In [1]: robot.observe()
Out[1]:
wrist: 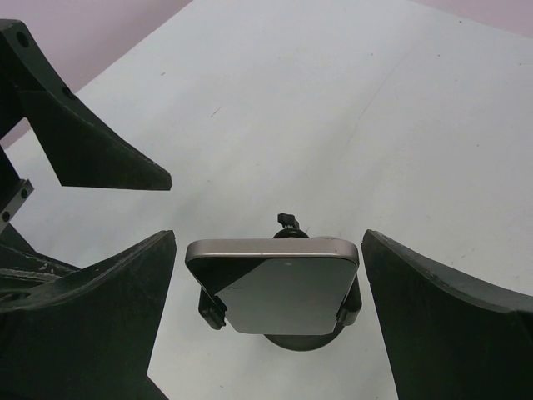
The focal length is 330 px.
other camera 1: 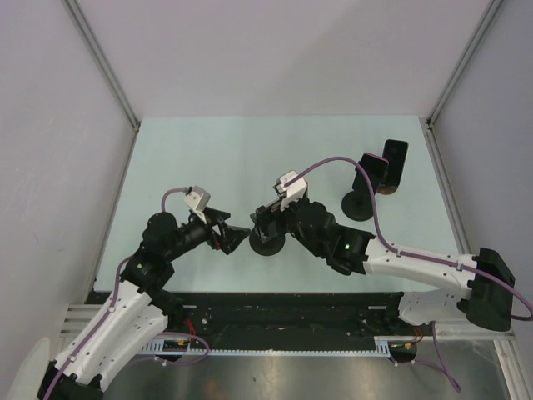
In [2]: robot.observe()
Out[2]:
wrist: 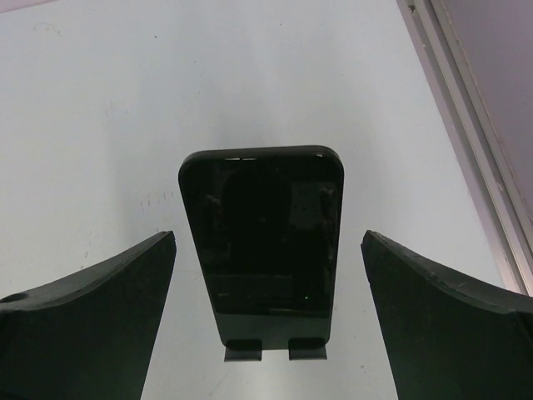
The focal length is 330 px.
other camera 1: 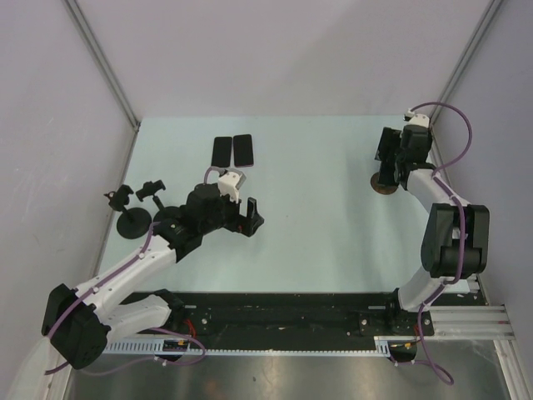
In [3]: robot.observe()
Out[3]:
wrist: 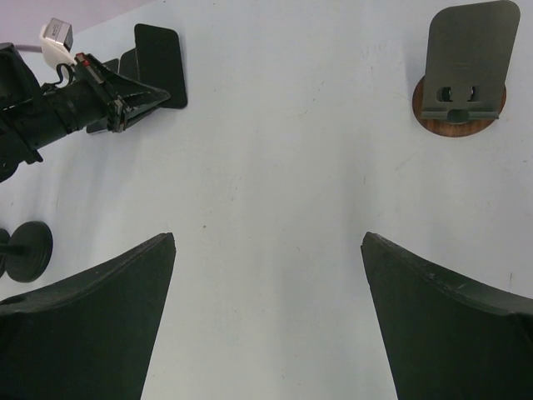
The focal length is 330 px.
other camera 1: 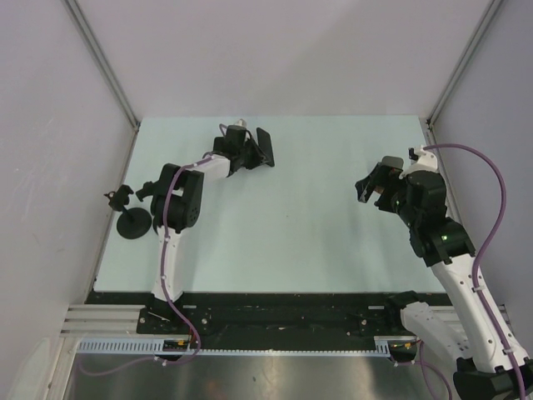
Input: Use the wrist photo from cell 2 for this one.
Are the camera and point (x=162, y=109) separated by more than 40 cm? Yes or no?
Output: No
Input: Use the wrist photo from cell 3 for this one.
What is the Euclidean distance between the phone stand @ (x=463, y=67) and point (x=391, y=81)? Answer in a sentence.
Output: In the real scene, the phone stand @ (x=463, y=67) and point (x=391, y=81) are separated by 11.3 cm, point to point.
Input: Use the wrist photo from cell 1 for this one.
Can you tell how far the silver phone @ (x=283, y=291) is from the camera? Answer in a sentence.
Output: Measured from the camera, the silver phone @ (x=283, y=291) is 15.6 cm away.
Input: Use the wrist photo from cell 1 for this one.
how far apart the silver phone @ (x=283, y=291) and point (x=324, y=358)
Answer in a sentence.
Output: The distance of the silver phone @ (x=283, y=291) from point (x=324, y=358) is about 21.8 cm.
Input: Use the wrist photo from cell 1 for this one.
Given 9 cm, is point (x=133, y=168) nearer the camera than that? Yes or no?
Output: No
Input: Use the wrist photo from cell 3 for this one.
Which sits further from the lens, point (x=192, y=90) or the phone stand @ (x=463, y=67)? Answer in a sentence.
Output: Comparing how far the phone stand @ (x=463, y=67) and point (x=192, y=90) are from the camera, the farther is point (x=192, y=90).
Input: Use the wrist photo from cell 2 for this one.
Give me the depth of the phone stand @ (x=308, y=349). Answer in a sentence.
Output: The estimated depth of the phone stand @ (x=308, y=349) from the camera is 21.2 cm.
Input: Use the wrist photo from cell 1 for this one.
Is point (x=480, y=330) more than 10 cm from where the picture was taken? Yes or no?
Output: No
